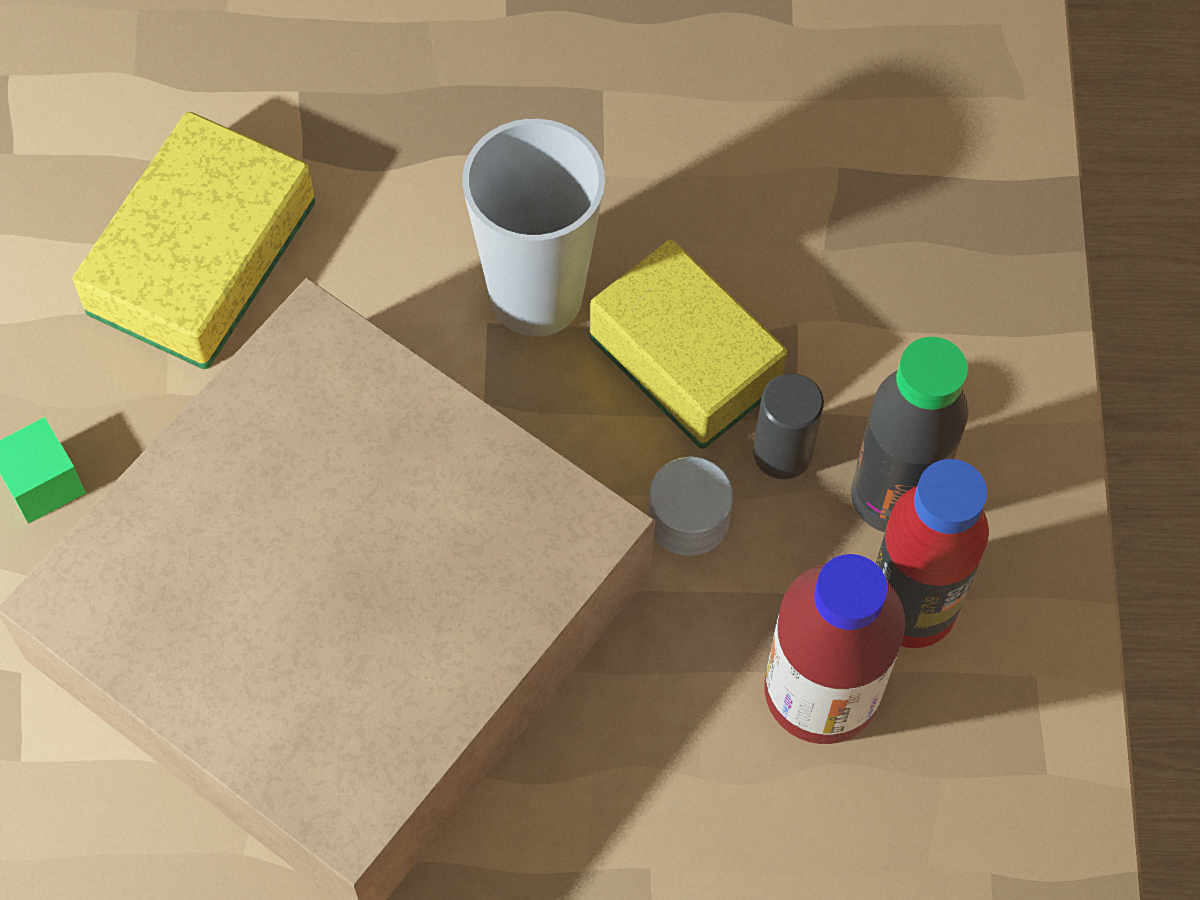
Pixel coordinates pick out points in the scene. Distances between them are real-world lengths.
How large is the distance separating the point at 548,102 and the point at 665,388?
0.20 metres

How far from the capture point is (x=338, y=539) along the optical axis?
1.09 m

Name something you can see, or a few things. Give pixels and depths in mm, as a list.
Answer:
- cylinder [787, 425]: 1125 mm
- sponge [195, 240]: 1190 mm

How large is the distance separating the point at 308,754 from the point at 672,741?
0.589ft

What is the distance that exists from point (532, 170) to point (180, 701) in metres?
0.31

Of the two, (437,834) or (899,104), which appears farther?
(899,104)

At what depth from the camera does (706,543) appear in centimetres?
115.0

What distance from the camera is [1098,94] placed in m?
2.21

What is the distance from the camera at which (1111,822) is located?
1106 mm

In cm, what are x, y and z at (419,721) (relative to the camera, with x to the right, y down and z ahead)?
(-8.0, 12.1, 105.2)

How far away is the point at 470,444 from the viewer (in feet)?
3.64

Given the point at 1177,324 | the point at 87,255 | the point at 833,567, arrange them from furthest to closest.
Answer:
the point at 1177,324
the point at 87,255
the point at 833,567

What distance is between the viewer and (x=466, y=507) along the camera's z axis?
3.597 ft

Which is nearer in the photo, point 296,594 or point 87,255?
point 296,594

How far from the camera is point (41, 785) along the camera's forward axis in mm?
1107

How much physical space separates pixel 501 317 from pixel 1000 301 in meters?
0.26

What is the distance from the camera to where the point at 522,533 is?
3.580ft

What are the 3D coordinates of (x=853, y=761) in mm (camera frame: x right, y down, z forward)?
(120, 147, 1117)
